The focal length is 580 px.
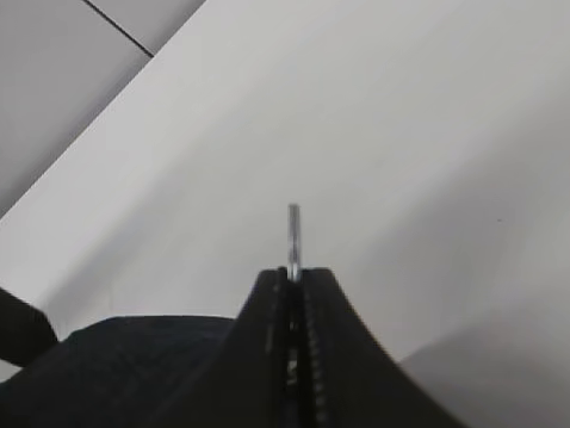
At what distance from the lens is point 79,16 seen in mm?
671

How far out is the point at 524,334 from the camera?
27.7 centimetres

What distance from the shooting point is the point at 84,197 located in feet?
2.14

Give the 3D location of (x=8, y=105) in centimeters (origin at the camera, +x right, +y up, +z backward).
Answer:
(-32.8, 13.0, -70.4)

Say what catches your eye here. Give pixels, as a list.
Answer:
- ring (293, 236)

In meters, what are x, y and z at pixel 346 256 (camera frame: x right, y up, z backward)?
(0.039, -0.027, -0.370)

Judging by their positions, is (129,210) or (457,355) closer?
(457,355)

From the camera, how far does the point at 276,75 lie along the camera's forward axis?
0.53 meters

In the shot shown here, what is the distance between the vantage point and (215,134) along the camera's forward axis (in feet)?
1.79

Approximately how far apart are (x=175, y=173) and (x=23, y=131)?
28.6 centimetres

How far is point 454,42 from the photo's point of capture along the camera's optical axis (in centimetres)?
40.1

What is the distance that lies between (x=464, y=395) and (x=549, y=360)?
0.04 metres

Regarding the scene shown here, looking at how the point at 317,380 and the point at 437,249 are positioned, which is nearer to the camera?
the point at 317,380

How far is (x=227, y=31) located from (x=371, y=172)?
324 millimetres

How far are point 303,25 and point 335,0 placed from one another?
3.7cm

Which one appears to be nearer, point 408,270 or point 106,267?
point 408,270

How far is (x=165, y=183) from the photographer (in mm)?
557

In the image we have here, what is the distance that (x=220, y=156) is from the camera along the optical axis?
0.52m
